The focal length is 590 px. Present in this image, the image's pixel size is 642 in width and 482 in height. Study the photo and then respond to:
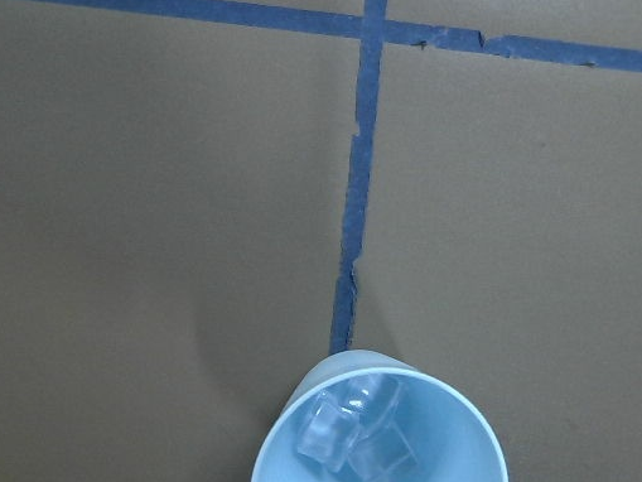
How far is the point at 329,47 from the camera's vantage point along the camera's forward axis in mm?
255

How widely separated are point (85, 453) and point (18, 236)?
0.096 m

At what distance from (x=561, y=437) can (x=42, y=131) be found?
10.32 inches

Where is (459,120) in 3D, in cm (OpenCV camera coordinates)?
(6.1, -5.3, 25.6)

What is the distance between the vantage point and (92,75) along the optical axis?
0.254 metres

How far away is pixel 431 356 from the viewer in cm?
25.6

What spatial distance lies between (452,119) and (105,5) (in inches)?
6.18

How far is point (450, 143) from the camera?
0.256 meters

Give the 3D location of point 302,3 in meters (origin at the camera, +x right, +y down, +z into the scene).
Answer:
(-0.008, -0.103, 0.255)

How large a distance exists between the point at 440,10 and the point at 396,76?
0.035m

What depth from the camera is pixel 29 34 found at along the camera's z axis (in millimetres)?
254

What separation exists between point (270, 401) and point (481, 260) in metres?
0.111

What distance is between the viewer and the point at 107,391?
0.255 meters

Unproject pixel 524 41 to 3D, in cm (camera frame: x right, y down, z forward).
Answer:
(9.0, -8.9, 25.6)

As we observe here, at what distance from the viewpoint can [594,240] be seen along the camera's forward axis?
0.844 ft

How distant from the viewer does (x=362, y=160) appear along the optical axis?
0.256 meters

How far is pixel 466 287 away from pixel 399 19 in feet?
0.398

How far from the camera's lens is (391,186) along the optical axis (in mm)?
256
